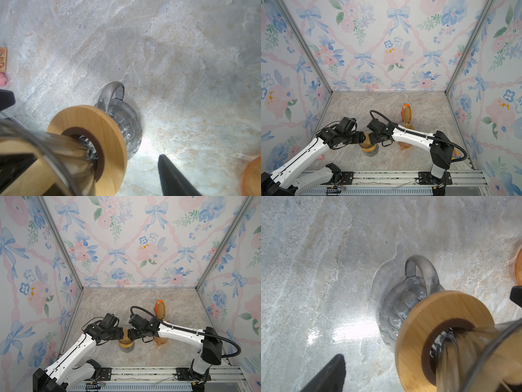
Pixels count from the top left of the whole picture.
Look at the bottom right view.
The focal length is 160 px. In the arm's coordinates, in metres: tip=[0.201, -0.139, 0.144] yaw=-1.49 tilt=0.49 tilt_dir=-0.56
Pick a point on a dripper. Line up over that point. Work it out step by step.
Dripper: at (428, 313)
Where the gripper would land: (375, 302)
Error right in the picture ≈ 0.029 m
Error up in the picture ≈ 0.016 m (measured parallel to the ground, though from here the point appears below the landing spot)
Picture right, in the arm's axes = (cos(yaw), sin(yaw)) = (cos(-1.49), sin(-1.49)) = (0.081, -0.997)
Picture up, in the arm's axes = (-sin(yaw), cos(yaw)) = (0.997, 0.081)
Move = error right × picture right + error up × picture up = 0.029 × (0.081, -0.997) + 0.016 × (0.997, 0.081) = (0.018, -0.028) m
Target = tip + move = (0.201, -0.139) + (0.018, -0.028) = (0.219, -0.167) m
Distance to move = √(0.018² + (-0.028)²) = 0.033 m
Lined up already (within 0.02 m)? 0.033 ≥ 0.02, so no
